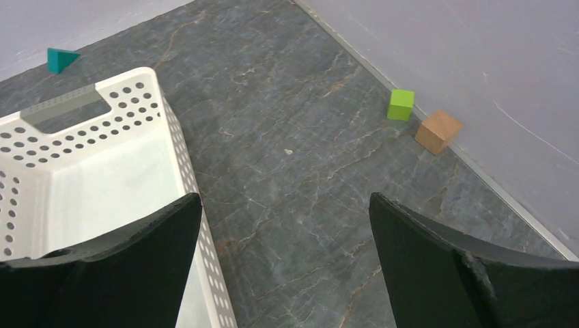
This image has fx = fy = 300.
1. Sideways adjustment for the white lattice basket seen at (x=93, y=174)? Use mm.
About 234 millimeters to the left, I think.
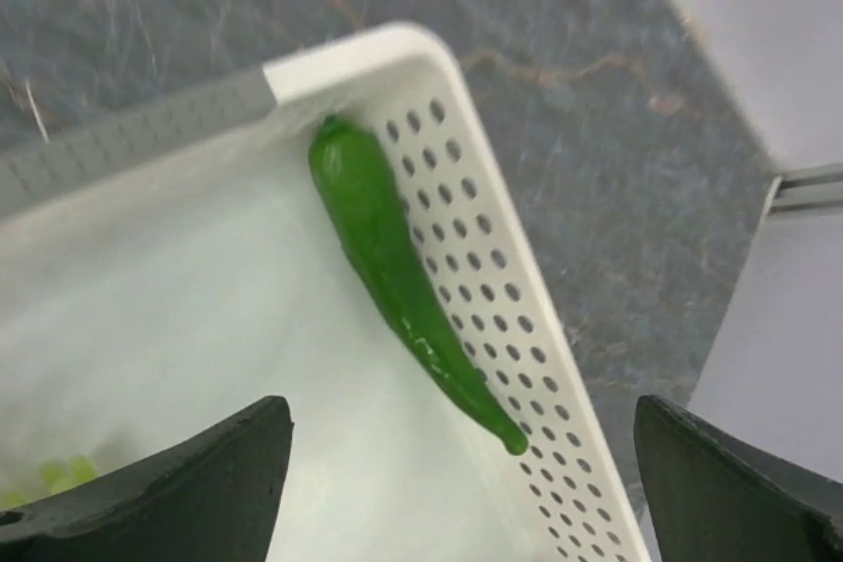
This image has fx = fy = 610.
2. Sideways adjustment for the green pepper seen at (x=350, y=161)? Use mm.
About 46 millimeters to the left, I think.
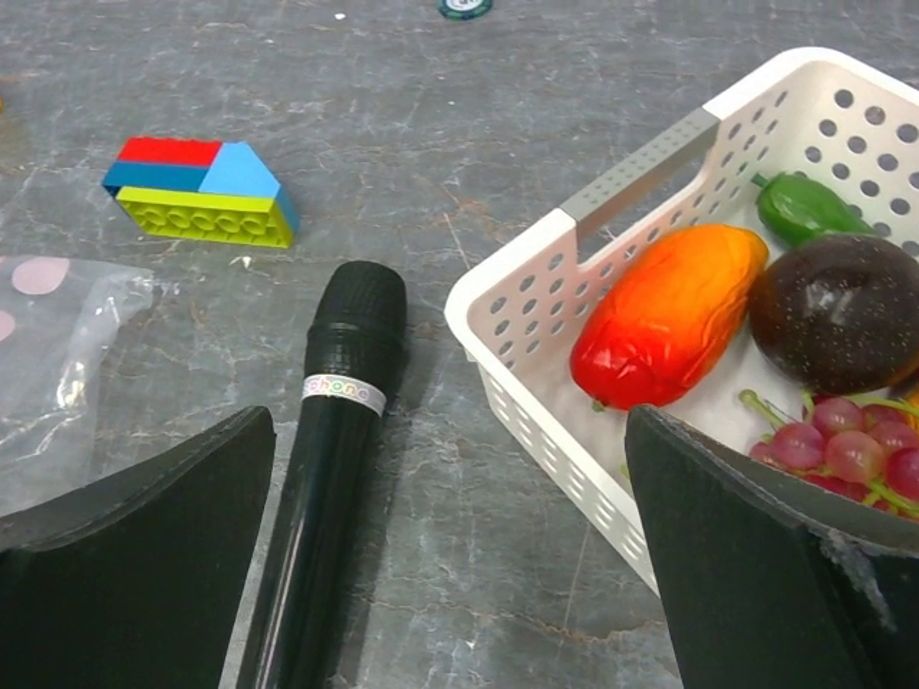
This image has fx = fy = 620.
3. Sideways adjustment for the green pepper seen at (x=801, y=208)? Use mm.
About 163 millimeters to the right, I think.
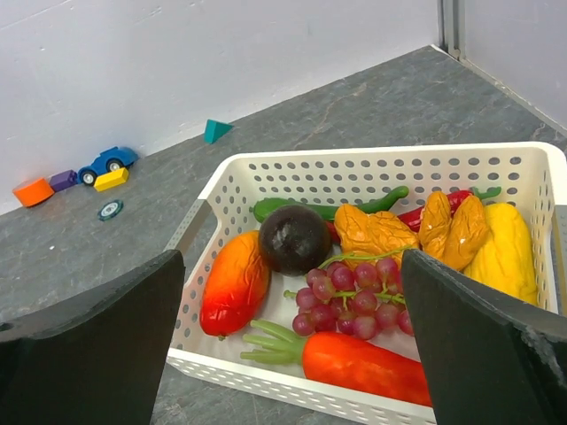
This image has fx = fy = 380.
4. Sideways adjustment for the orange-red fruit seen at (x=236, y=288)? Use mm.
About 48 millimeters to the left, I think.
